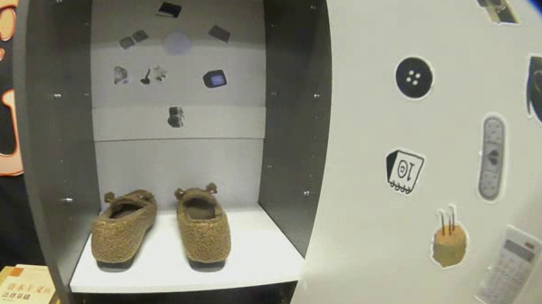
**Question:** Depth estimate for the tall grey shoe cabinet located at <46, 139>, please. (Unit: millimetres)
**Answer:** 277mm

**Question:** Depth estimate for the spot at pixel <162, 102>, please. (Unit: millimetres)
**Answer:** 551mm

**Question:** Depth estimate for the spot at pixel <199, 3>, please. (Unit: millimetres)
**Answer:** 549mm

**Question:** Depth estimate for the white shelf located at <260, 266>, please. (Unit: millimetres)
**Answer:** 382mm

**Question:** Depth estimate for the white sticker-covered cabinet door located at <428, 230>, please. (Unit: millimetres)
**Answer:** 209mm

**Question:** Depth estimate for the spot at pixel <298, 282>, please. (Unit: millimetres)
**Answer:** 384mm

